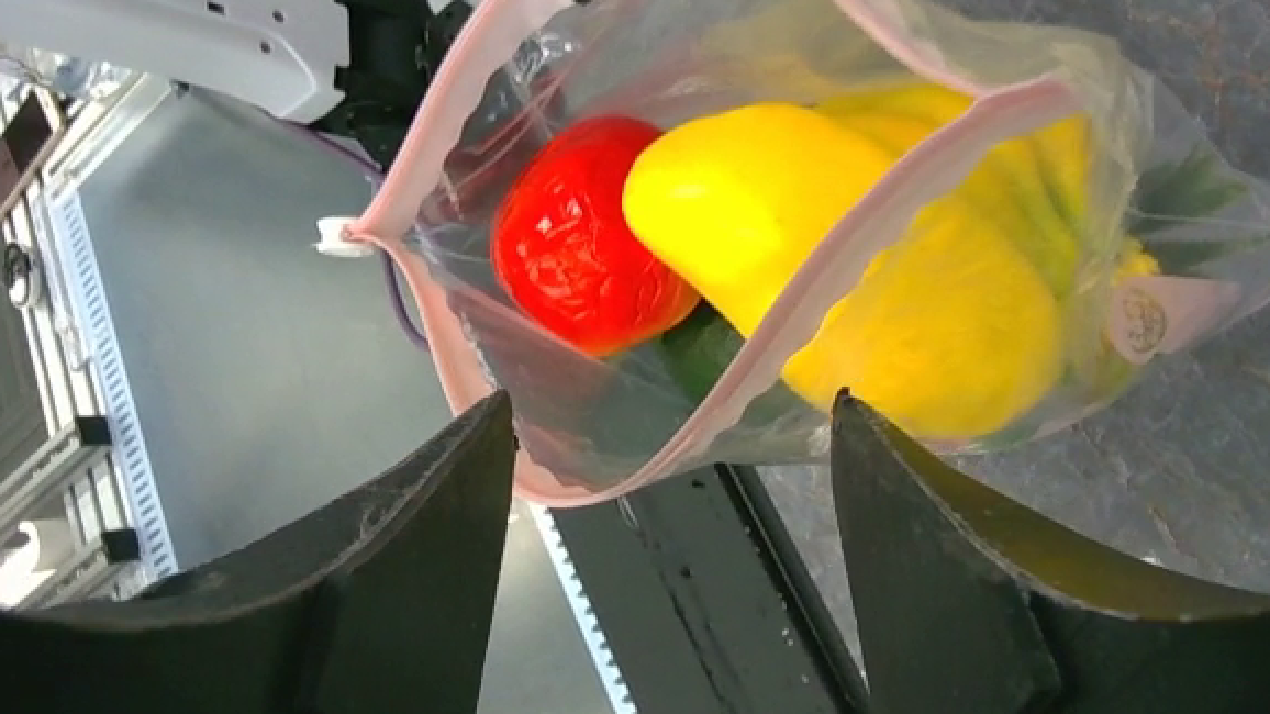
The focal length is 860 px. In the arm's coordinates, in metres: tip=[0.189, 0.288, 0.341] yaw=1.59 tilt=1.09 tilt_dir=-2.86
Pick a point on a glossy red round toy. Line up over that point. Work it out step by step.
Glossy red round toy: at (572, 266)
Spot straight below the gripper: (959, 429)
Gap right in the picture ≈ -0.066 m
Gap up in the picture ≈ 0.045 m
Picture right, in the arm's axes = (cos(yaw), sin(yaw)) = (cos(1.59), sin(1.59)) = (-0.019, 1.000)
Picture up, in the arm's axes = (-sin(yaw), cos(yaw)) = (-1.000, -0.019)
Move = gap right · picture right + gap up · picture up = -0.066 · (-0.019, 1.000) + 0.045 · (-1.000, -0.019) = (-0.044, -0.067) m
New position = tip + move = (0.189, 0.288) + (-0.044, -0.067) = (0.145, 0.221) m
Distance to move = √((-0.044)² + (-0.067)²) = 0.080 m
Already lined up (within 0.02 m)? 0.080 ≥ 0.02, so no
